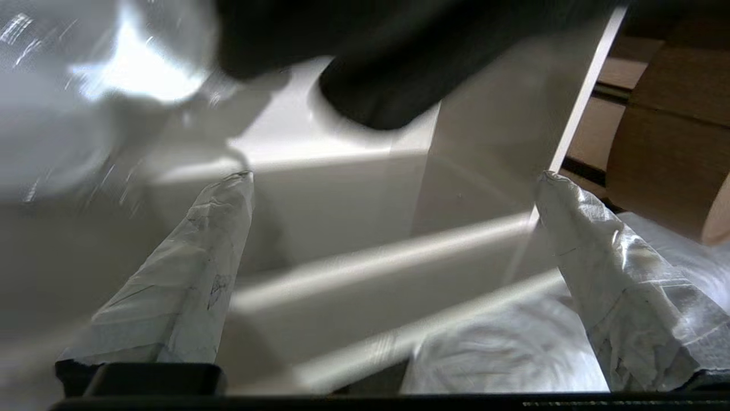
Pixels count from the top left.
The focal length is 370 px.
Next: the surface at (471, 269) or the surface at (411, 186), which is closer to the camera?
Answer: the surface at (471, 269)
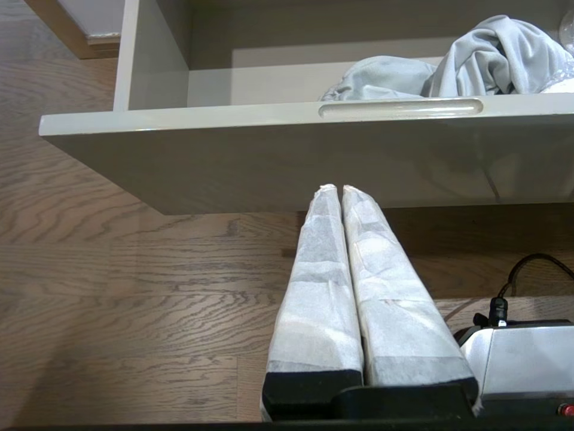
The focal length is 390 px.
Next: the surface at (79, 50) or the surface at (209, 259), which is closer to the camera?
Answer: the surface at (209, 259)
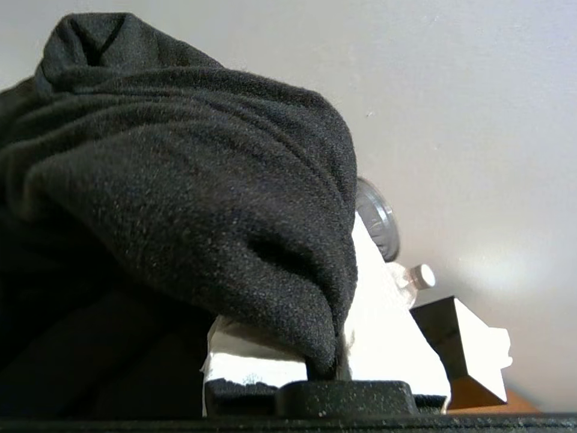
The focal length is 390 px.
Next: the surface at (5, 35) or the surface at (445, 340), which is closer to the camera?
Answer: the surface at (5, 35)
